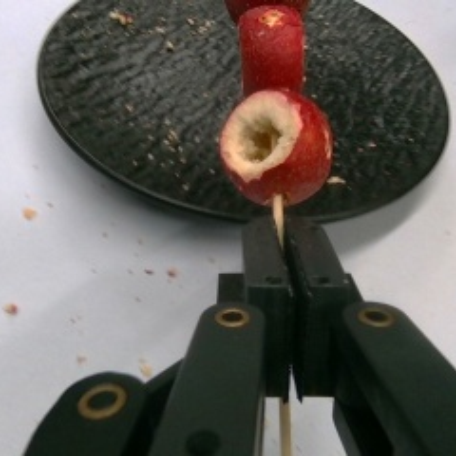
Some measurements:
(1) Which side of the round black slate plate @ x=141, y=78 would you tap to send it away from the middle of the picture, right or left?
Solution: Right
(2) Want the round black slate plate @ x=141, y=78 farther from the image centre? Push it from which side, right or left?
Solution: Right
